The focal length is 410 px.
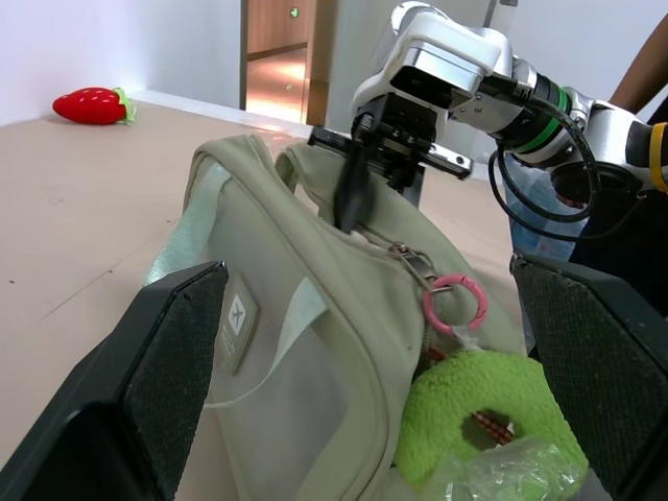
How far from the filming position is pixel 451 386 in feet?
0.566

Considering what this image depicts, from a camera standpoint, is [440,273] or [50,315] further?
[50,315]

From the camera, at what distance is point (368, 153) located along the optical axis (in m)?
0.276

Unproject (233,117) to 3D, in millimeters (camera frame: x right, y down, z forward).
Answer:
(-206, -266, 814)

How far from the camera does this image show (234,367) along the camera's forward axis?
0.770 feet

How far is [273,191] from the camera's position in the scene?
21.7 cm

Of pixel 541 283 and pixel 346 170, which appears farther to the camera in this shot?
pixel 346 170

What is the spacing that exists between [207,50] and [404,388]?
1.091 m

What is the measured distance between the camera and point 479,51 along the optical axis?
0.659 ft

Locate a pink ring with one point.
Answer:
(459, 303)

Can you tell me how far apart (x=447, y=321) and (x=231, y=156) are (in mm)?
155

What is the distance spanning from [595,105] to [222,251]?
32.8 cm

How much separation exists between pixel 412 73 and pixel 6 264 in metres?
0.380

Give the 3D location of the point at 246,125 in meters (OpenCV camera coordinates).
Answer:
(-0.173, -0.241, 0.788)

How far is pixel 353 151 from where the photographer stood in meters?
0.275

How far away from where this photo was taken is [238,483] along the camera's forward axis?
0.218 m

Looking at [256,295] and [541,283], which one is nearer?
[541,283]

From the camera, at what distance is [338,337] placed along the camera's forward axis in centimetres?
16.2
